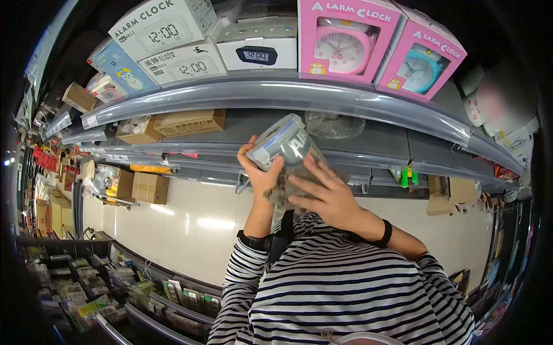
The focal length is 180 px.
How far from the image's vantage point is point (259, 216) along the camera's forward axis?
1.131 feet

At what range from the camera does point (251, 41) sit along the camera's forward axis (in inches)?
7.20

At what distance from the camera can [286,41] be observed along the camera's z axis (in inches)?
7.09

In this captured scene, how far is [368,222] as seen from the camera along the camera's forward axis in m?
0.300

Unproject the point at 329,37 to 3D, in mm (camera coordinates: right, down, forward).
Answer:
(71, -176, 173)

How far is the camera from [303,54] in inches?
7.50

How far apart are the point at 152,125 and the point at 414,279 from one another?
0.817 meters

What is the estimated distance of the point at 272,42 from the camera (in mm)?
184

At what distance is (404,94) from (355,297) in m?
0.311

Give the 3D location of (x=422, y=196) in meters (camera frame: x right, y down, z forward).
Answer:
(1.202, 0.196, 1.066)

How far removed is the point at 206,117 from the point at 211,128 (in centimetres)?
6.3

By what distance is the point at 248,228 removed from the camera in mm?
353

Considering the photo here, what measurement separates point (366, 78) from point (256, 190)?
0.925ft

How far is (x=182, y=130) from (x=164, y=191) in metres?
1.068

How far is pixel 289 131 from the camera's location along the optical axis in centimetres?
30.6

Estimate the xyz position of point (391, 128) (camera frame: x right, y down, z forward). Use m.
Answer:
(0.389, -0.147, 0.485)

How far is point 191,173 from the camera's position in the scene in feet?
4.359
